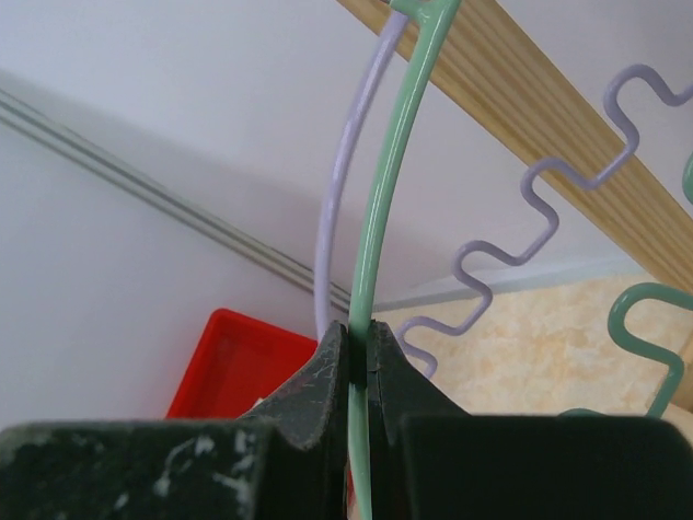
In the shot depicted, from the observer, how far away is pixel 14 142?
714 mm

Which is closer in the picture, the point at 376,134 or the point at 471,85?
the point at 471,85

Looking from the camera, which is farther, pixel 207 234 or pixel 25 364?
pixel 207 234

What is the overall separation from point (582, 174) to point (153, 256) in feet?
2.280

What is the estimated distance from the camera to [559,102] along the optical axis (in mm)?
256

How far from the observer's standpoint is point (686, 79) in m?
0.373

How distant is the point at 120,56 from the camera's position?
561 millimetres

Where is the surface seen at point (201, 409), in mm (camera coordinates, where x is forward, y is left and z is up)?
(761, 227, -237)

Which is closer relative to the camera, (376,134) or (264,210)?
(376,134)

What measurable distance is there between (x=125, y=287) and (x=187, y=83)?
35.7 cm

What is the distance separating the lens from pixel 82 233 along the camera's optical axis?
2.444 ft

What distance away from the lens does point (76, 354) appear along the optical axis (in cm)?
71.0

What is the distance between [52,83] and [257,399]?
54.3cm

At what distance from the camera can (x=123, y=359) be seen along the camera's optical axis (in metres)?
0.742

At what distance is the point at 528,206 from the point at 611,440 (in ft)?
1.917

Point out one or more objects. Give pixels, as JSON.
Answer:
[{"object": "green hanger", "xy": [390, 162]}]

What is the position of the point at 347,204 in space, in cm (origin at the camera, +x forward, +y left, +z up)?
(69.9, -0.3, 8.2)

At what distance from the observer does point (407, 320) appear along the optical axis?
0.845 meters
